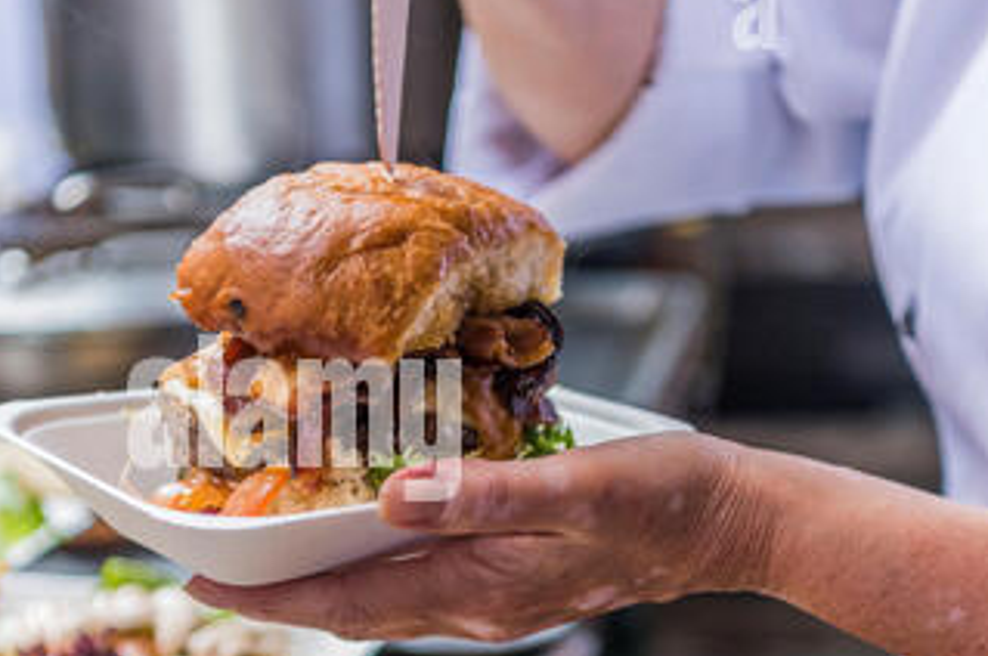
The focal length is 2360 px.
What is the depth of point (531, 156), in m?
0.74
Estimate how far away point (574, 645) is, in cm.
95.6
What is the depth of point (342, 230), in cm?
64.5
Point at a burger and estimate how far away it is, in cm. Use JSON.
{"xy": [351, 320], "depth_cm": 64.0}
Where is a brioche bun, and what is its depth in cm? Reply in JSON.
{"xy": [367, 261], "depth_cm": 64.0}
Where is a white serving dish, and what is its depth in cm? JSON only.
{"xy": [233, 539], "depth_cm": 64.6}
